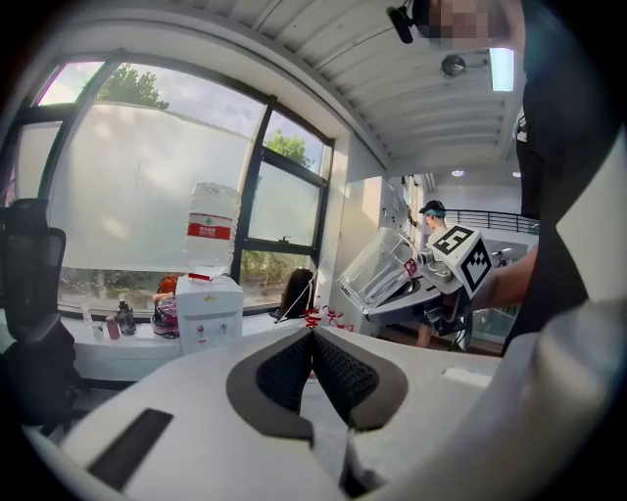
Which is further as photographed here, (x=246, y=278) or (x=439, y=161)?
(x=439, y=161)

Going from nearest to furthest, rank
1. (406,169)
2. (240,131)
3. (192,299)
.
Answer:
(192,299), (240,131), (406,169)

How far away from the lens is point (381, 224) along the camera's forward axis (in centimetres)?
133.5

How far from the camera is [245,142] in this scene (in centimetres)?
112.0

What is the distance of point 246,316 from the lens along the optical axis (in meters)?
1.24

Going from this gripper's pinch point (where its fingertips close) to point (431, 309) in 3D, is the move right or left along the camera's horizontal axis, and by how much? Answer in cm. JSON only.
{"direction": "right", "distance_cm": 14.3}

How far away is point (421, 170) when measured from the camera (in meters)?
2.02

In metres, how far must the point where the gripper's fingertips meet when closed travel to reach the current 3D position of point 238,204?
0.75

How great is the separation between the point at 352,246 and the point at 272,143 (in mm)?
1357

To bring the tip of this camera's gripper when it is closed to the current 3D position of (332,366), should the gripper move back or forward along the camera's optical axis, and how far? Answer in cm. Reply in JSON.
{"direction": "back", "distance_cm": 3.1}

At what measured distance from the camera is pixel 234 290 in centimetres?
64.5

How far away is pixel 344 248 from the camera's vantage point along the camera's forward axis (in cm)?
154.0

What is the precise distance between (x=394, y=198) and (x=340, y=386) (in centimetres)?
186.3

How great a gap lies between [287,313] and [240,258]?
2.182 feet

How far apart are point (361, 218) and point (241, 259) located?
1.22 meters

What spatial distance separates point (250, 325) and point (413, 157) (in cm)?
345.6

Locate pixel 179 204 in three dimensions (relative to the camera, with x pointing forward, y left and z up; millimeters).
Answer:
(872, 1008, 350)

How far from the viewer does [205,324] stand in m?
0.56

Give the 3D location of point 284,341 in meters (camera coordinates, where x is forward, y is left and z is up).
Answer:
(0.085, 0.018, -0.058)

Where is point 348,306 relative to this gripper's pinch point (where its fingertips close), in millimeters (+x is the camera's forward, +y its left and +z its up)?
(1280, -349, -515)

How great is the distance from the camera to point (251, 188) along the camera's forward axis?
3.830 ft

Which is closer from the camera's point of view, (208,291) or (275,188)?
(208,291)

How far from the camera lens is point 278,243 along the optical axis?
1445mm

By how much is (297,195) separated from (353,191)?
615 mm

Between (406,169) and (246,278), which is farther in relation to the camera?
(406,169)

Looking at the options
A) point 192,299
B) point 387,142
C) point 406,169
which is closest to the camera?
point 192,299

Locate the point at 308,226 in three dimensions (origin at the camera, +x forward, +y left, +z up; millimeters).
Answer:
(1721, 50, 275)
